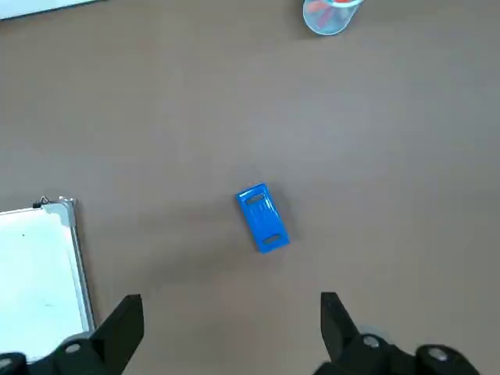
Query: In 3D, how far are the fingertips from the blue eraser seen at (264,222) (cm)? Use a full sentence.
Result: The distance separating the blue eraser seen at (264,222) from the fingertips is 33.7 cm.
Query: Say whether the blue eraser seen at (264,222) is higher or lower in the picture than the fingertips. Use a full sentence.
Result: The blue eraser seen at (264,222) is higher in the picture.
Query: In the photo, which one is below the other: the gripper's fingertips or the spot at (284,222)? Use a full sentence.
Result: The gripper's fingertips appear below the spot at (284,222) in the photo.
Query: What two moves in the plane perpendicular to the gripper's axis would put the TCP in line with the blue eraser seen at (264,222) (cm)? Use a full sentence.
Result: Move the gripper 2.9 cm to the right and 3.8 cm down.
